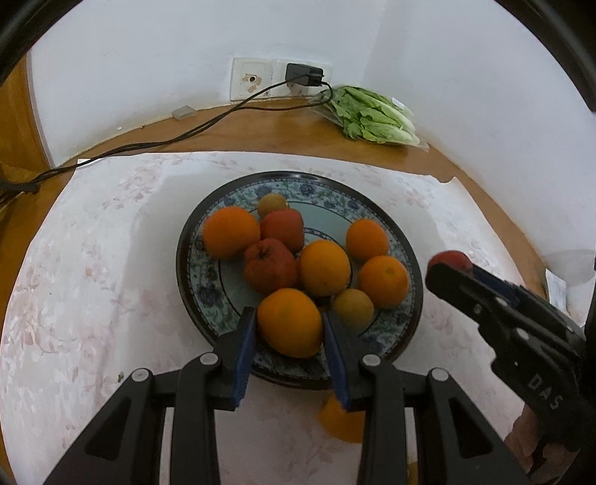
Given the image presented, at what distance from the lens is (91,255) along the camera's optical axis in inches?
5.06

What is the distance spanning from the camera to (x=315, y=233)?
18.5 cm

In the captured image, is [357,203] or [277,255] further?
[357,203]

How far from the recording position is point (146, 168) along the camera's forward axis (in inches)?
8.12

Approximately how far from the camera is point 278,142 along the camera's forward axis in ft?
0.97

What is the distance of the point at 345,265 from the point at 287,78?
1.423 ft

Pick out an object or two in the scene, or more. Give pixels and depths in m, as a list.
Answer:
- patterned plate (392, 232): 0.191 m
- wall socket (255, 82): 0.361 m

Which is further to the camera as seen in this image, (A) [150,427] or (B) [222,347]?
(B) [222,347]

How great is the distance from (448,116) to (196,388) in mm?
667

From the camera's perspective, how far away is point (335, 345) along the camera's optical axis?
3.45 inches

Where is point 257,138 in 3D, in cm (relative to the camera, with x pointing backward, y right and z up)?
(-29.1, -5.3, 14.1)

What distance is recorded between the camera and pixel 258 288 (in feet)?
0.41

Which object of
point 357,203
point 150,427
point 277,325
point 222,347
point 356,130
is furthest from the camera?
point 356,130

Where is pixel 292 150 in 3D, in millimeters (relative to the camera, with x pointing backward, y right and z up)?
(-287, -7, 119)

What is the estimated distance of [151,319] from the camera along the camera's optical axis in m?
0.12

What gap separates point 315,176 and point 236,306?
0.14 metres

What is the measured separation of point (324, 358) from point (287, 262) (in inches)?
2.31

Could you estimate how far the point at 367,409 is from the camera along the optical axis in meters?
0.06
